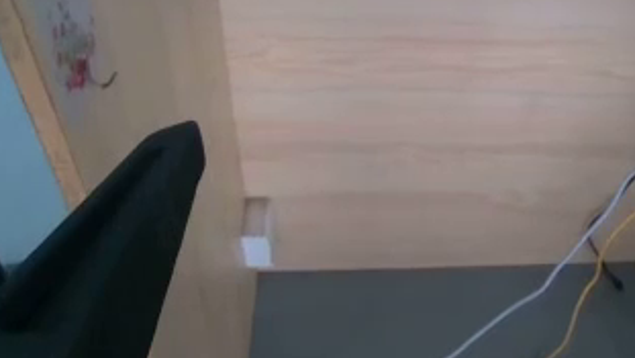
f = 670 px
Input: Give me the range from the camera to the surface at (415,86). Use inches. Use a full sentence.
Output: From the viewpoint of this photo, the surface at (415,86) is 36.0 inches away.
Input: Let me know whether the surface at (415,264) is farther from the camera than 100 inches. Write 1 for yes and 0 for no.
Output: 0
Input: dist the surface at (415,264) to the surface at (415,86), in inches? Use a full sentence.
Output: The estimated distance from the surface at (415,86) to the surface at (415,264) is 16.6 inches.
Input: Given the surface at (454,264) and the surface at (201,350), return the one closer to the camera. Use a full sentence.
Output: In the comparison between the surface at (454,264) and the surface at (201,350), the closer to the camera is the surface at (201,350).
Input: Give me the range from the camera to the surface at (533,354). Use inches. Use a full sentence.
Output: The range from the camera to the surface at (533,354) is 43.5 inches.
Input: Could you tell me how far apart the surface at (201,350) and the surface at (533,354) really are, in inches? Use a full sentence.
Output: The straight-line distance between the surface at (201,350) and the surface at (533,354) is 24.1 inches.
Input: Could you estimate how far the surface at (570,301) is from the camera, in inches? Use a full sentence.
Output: The camera sees the surface at (570,301) at a depth of 45.5 inches.
